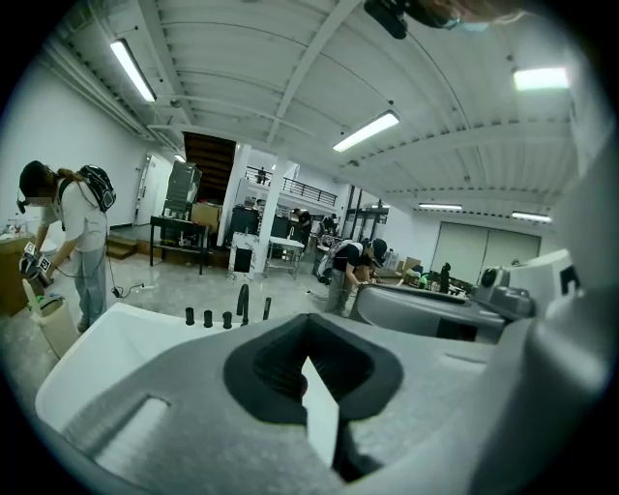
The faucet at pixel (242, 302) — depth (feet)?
Roughly 1.7 ft.

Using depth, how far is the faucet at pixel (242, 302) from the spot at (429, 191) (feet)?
Roughly 15.8 ft.

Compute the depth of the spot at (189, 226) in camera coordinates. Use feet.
Roughly 6.5 ft.

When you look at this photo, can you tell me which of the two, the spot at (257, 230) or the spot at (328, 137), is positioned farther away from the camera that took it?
The spot at (257, 230).

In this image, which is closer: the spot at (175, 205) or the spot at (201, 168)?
The spot at (175, 205).

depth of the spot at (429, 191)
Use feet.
Roughly 10.5 ft.

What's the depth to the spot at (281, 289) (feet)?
Roughly 8.5 ft.

